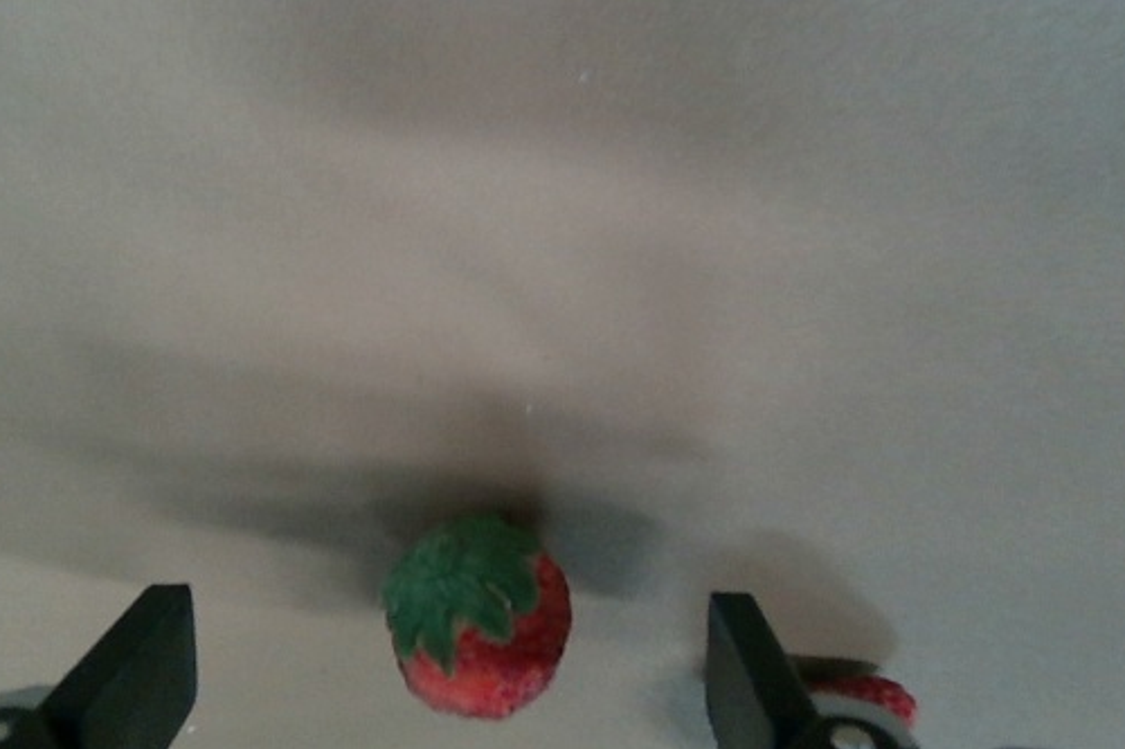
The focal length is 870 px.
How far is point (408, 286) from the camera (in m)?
0.136
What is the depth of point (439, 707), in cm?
14.1
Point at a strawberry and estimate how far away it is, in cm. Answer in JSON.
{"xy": [478, 601], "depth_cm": 13.8}
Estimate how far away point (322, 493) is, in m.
0.156
